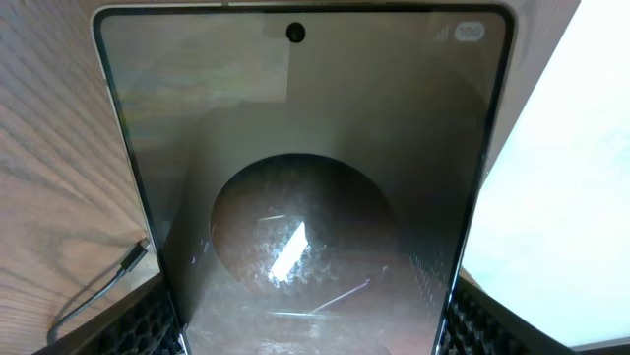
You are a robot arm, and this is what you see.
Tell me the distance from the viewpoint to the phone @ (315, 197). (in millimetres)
It's roughly 73 millimetres from the lens.
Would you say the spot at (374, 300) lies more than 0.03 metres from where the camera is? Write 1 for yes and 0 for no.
1
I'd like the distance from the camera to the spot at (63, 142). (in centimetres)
Roughly 18.7 centimetres.
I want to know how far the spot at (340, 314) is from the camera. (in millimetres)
Roughly 86 millimetres.
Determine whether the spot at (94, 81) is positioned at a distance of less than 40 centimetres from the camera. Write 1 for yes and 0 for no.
1
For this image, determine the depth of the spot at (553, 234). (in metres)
Roughly 0.612 metres from the viewpoint.
